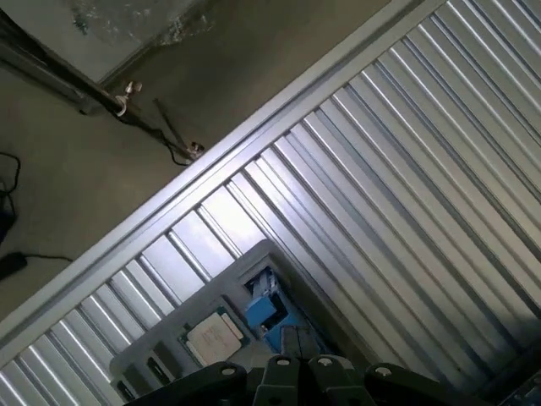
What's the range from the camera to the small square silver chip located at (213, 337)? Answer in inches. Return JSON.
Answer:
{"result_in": 12.3}
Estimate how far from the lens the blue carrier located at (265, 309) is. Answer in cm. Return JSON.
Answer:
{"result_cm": 17.6}
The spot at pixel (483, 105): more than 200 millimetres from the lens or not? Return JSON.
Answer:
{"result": true}
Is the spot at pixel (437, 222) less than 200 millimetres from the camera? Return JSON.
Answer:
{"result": false}
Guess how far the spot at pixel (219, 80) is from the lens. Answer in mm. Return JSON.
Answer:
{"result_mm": 1189}
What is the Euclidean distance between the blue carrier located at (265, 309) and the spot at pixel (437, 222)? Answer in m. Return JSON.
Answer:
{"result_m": 0.241}
